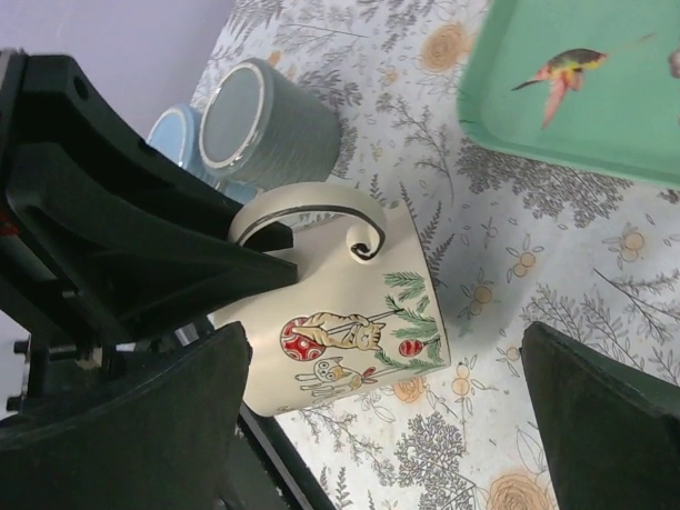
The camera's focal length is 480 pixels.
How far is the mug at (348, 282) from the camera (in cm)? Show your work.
Real span: about 10.7 cm
Endpoints: (210, 319), (425, 262)
Span in the image = sqrt((425 - 210)^2 + (319 - 262)^2) = 222 px
Depth = focal length * real span / span in the image = 480 * 10.7 / 222 = 23.1 cm
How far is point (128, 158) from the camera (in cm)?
17.9
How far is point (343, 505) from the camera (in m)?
0.356
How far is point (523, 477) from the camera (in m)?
0.276
